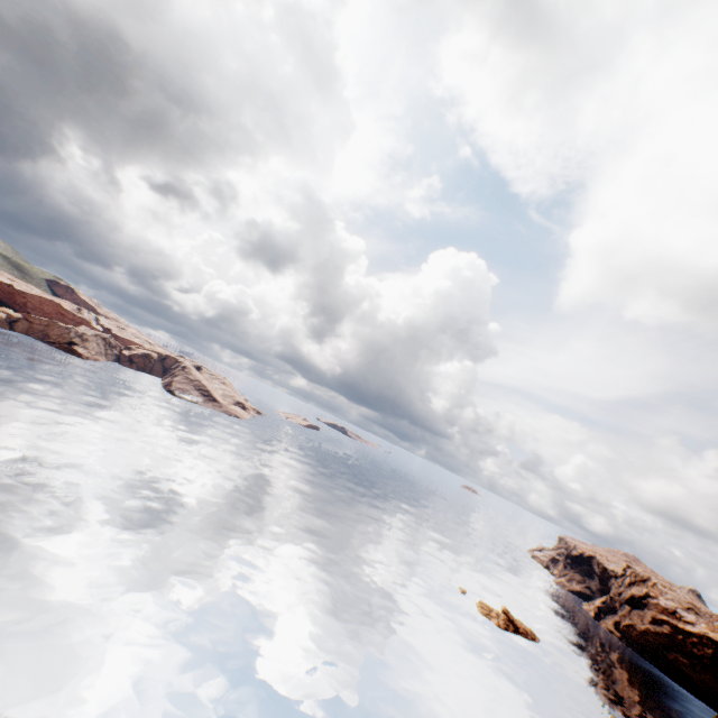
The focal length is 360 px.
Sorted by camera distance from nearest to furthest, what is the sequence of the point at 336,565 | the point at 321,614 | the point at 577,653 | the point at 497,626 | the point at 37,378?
the point at 321,614 < the point at 336,565 < the point at 497,626 < the point at 577,653 < the point at 37,378

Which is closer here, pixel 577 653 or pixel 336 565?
pixel 336 565

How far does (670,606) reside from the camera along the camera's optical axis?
238 ft

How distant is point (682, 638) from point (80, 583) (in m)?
98.7

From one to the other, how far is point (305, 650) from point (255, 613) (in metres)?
5.77

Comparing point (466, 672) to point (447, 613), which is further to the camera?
point (447, 613)

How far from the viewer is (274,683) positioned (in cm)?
2748

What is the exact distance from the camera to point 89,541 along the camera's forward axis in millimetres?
33562

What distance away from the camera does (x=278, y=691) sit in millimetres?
26984

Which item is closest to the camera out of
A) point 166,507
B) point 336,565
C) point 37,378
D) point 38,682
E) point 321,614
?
point 38,682

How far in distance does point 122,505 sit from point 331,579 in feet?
89.6

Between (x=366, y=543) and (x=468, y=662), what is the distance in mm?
26368

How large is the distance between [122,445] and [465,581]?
67451mm

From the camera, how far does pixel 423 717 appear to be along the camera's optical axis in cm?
3098

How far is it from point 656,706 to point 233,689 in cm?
6811

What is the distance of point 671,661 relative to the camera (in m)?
68.6

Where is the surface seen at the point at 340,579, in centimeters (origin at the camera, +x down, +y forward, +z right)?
(2969, 4834, -249)

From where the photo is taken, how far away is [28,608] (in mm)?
24469

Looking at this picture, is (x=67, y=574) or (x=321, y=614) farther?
(x=321, y=614)

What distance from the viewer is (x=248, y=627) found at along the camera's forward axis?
32031mm

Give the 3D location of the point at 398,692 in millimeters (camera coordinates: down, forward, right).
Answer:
(30244, 32531, 3609)

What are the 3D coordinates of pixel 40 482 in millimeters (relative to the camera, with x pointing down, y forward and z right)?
(13456, 38969, -34524)

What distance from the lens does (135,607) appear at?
2855cm
